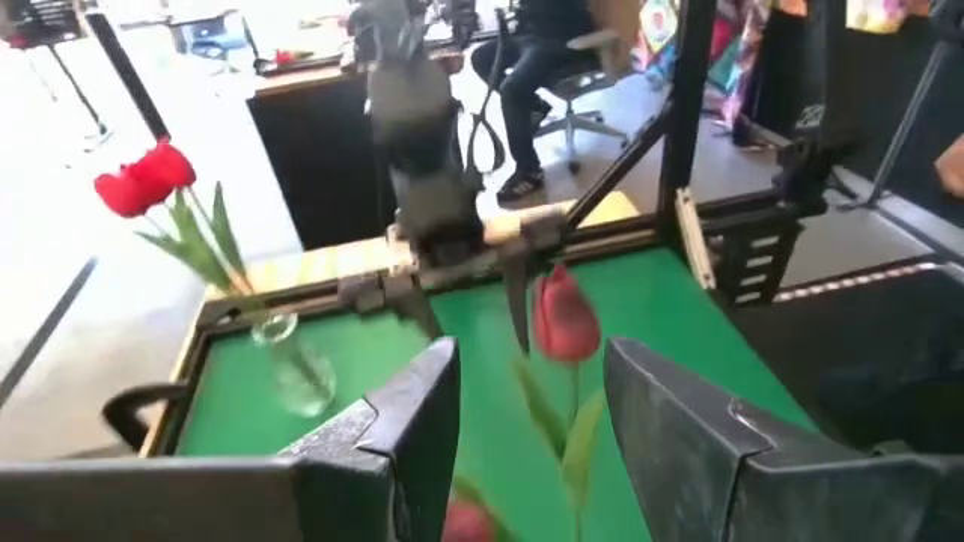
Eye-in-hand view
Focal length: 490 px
the red flower at [564, 318] distance from fingertips (cm) = 13.0
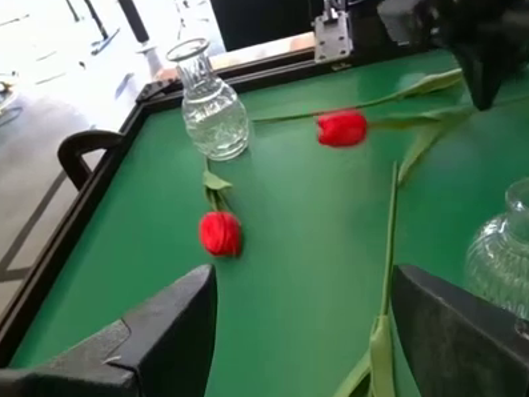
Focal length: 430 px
the red tulip at [341, 124] distance from fingertips (cm) = 34.0
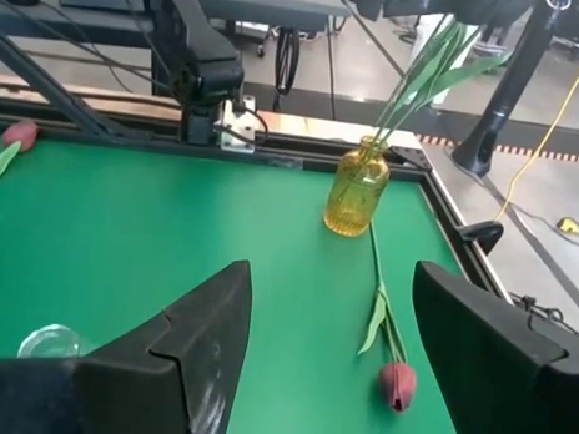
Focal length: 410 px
the leaf at [378, 316] distance from fingertips (cm) = 33.2
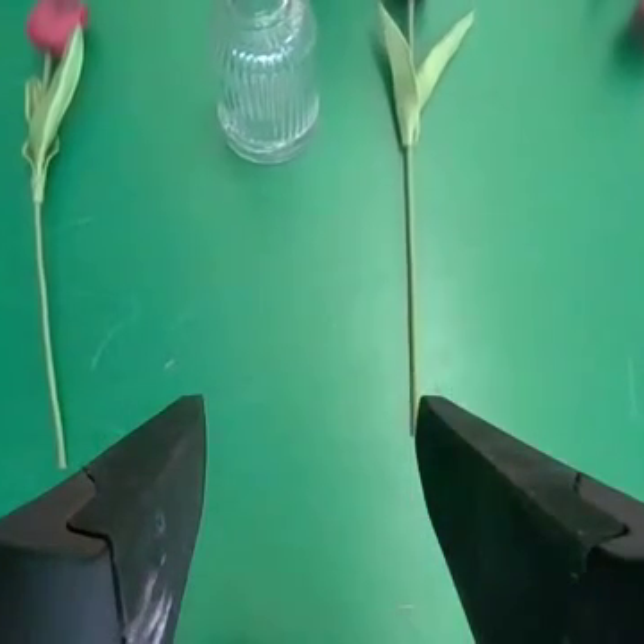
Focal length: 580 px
the stem at [40, 238] distance from fingertips (cm) = 31.9
